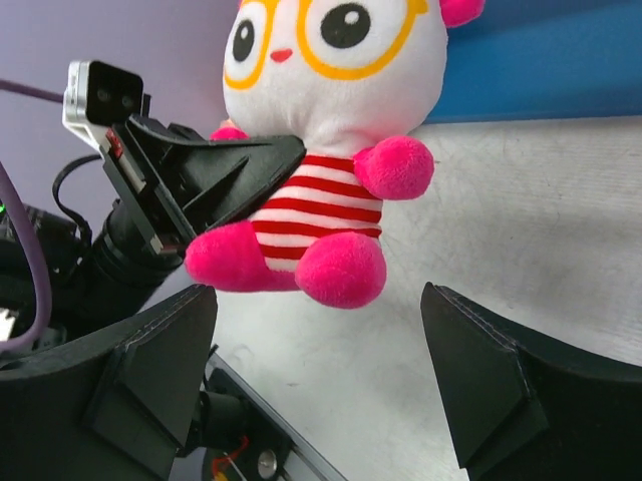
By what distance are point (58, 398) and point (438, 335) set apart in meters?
0.107

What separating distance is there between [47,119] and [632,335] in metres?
0.711

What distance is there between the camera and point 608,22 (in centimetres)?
36.1

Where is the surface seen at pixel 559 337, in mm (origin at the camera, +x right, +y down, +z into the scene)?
(183, 75, 299)

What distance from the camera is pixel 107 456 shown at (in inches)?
3.02

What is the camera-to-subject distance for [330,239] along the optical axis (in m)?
0.171

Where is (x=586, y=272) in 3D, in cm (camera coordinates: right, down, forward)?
(20.8, 2.6, 30.4)

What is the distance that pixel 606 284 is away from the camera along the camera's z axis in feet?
0.955

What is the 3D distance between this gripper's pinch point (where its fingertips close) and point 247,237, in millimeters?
64

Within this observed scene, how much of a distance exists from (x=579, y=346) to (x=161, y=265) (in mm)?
305

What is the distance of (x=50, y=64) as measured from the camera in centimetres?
55.0

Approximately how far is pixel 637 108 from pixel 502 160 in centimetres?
11.1

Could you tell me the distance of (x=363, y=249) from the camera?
16.4 centimetres

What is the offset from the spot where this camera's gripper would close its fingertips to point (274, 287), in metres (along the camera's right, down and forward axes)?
(-0.020, 0.006, 0.056)

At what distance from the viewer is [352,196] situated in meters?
0.187

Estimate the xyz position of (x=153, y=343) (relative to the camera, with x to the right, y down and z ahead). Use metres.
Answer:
(-0.041, 0.026, 0.096)

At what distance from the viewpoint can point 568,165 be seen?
0.346m

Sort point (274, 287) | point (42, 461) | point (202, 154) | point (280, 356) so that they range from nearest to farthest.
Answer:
1. point (42, 461)
2. point (274, 287)
3. point (202, 154)
4. point (280, 356)

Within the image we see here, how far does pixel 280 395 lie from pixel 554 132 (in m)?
0.411

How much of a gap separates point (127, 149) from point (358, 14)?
155 millimetres

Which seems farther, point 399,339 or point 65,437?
point 399,339

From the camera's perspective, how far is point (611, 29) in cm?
35.6

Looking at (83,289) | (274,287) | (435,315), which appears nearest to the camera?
(435,315)

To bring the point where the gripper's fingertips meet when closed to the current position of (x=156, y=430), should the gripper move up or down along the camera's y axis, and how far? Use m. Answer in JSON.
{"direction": "down", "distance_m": 0.030}

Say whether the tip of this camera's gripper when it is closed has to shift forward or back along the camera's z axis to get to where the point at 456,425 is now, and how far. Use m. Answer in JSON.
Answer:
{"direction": "back", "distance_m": 0.035}

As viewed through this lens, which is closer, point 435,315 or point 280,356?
point 435,315
